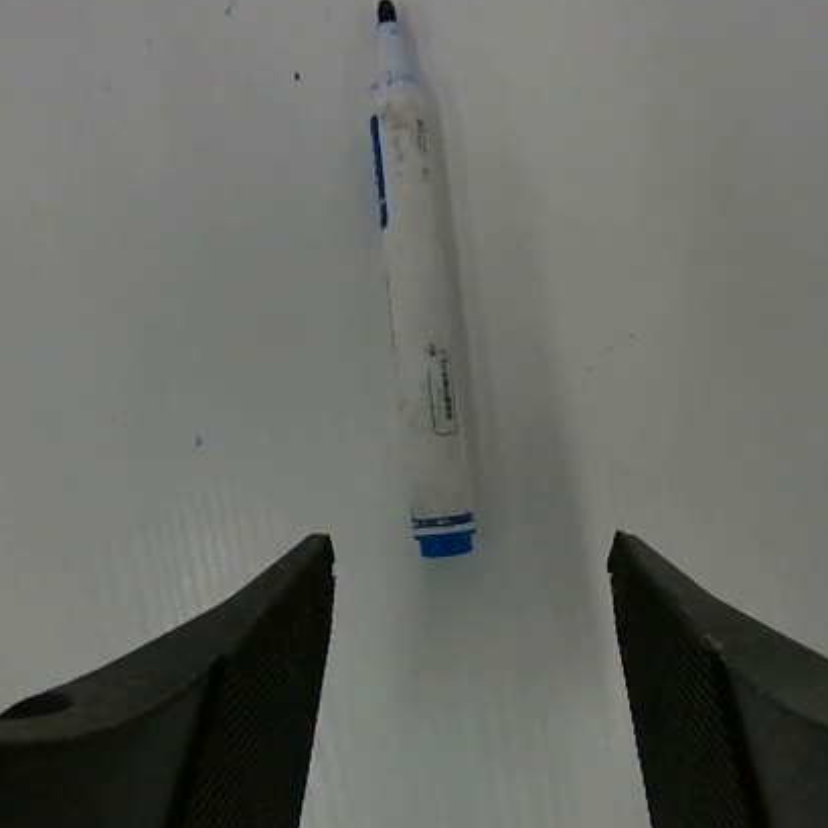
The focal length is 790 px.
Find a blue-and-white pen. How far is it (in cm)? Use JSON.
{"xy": [414, 211], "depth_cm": 19.3}
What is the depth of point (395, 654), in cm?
19.8
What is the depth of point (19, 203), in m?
0.201
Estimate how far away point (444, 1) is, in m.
0.203
